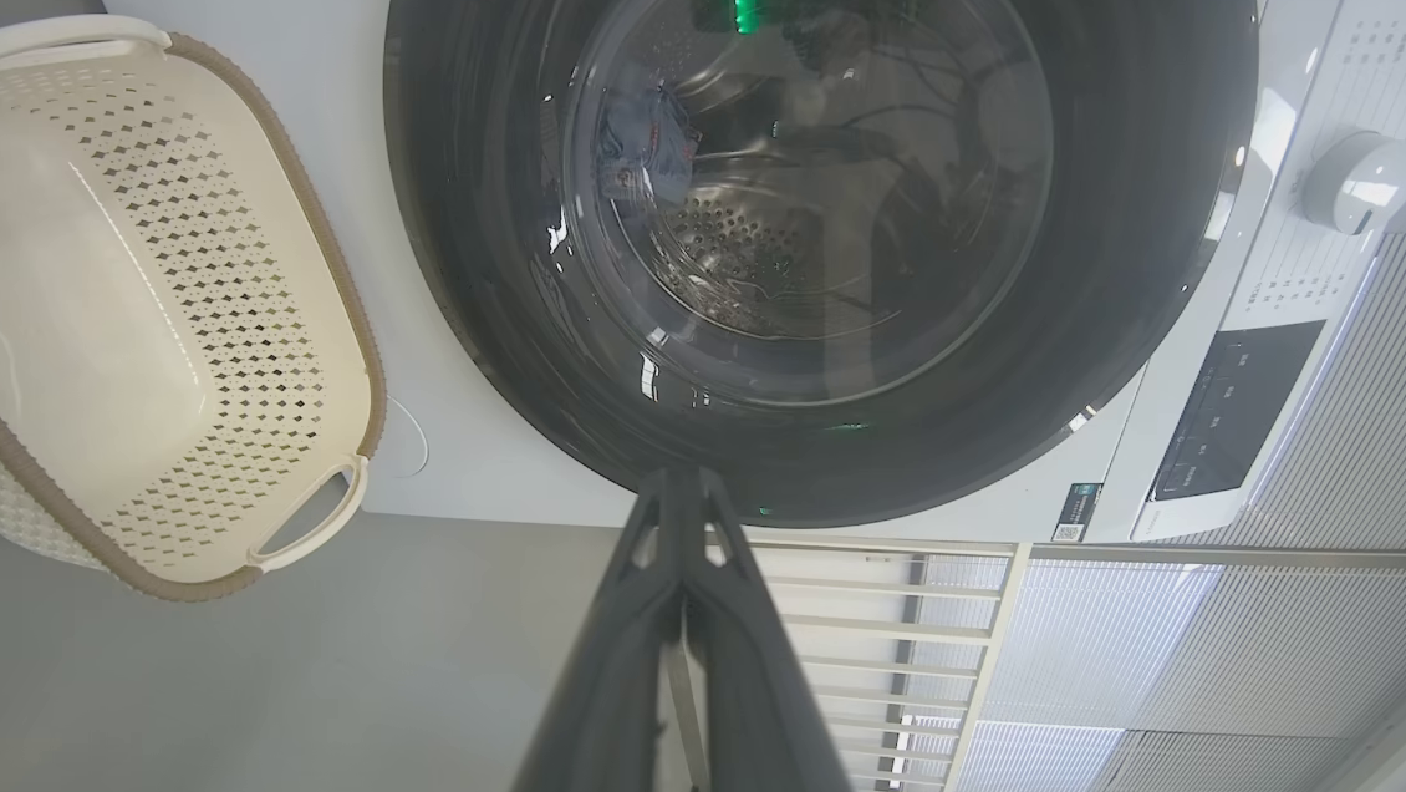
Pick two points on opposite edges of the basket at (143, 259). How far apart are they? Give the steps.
Actual size ≈ 28.3 cm
Edge pixels: (143, 23), (143, 590)
Apparent size = 590 - 23 = 567 px
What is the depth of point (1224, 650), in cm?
73.3
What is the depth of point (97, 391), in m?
0.379
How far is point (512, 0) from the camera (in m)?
0.304
